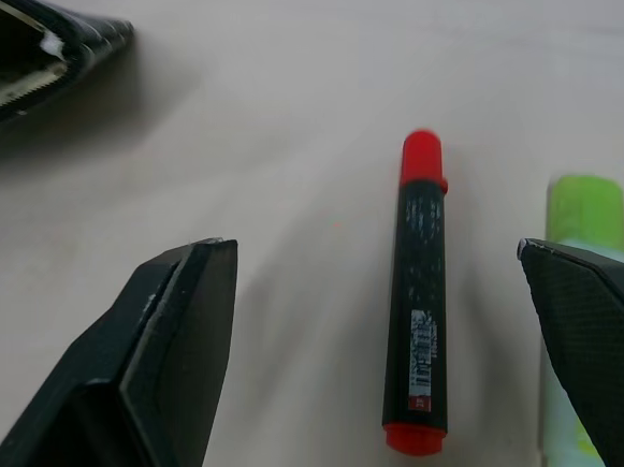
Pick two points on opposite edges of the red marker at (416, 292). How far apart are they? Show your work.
Actual size: about 1.5 cm
Opposite edges: (392, 292), (444, 293)
Size in pixels = sqrt((444 - 392)^2 + (293 - 292)^2) = 52 px
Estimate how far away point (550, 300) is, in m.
0.09
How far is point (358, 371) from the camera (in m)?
0.13
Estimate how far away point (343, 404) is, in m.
0.12
